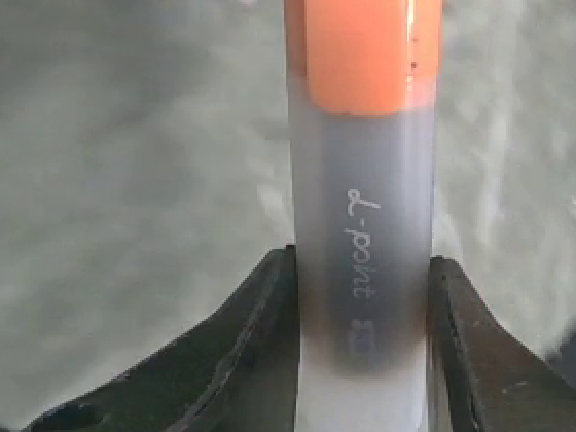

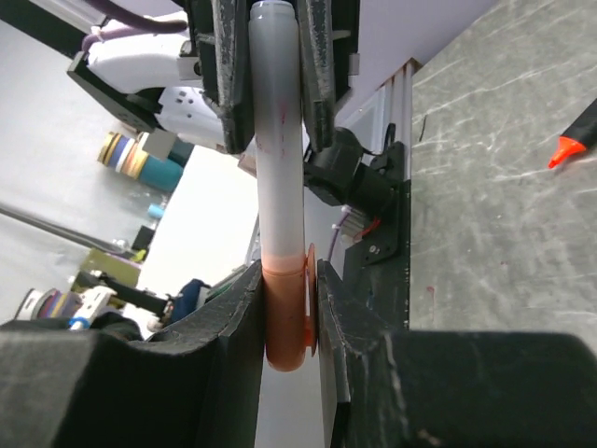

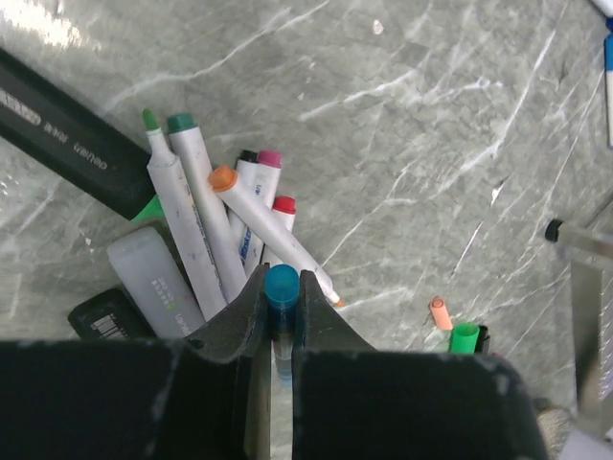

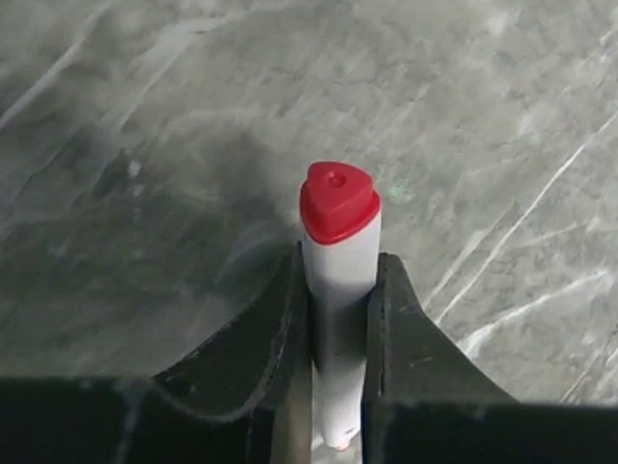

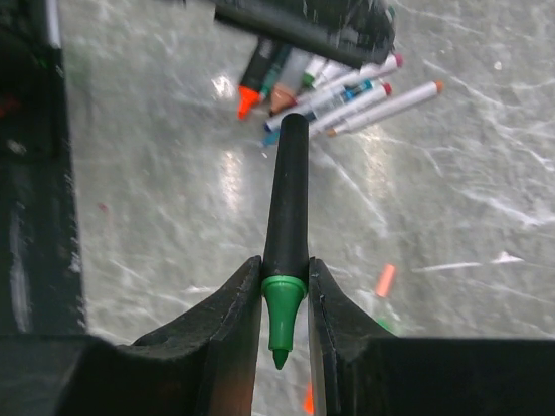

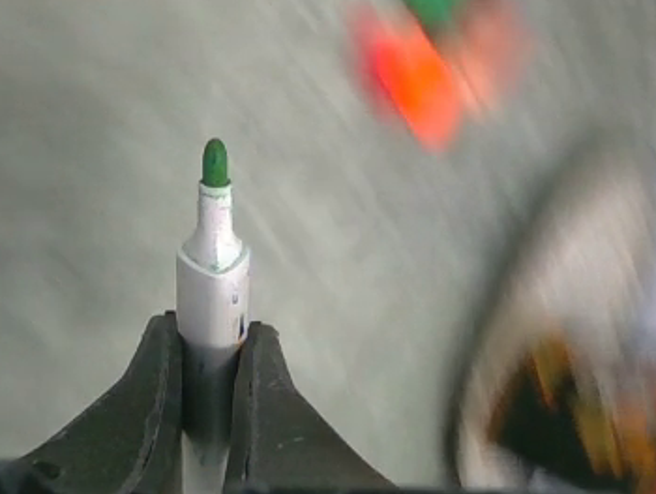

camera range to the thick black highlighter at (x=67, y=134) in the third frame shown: 13.3 centimetres
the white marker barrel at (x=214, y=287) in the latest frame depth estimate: 11.5 centimetres
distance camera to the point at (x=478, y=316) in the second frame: 33.6 centimetres
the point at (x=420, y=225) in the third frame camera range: 27.0 centimetres
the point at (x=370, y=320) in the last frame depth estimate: 35.5 centimetres
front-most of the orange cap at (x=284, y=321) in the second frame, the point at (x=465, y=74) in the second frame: The orange cap at (x=284, y=321) in the second frame
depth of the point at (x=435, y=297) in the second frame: 39.0 centimetres
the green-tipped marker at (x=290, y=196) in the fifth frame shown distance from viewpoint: 15.5 centimetres
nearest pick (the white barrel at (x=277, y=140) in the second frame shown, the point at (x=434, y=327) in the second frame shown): The white barrel at (x=277, y=140) in the second frame shown
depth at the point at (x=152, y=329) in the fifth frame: 40.0 centimetres
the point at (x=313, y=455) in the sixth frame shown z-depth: 8.2 centimetres
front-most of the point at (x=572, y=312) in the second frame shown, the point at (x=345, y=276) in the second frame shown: The point at (x=572, y=312) in the second frame shown
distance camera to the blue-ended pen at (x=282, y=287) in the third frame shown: 11.0 centimetres
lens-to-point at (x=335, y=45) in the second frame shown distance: 14.4 centimetres
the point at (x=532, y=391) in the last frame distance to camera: 46.9 centimetres
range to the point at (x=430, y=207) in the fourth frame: 17.6 centimetres
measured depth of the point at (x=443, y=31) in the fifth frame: 36.4 centimetres
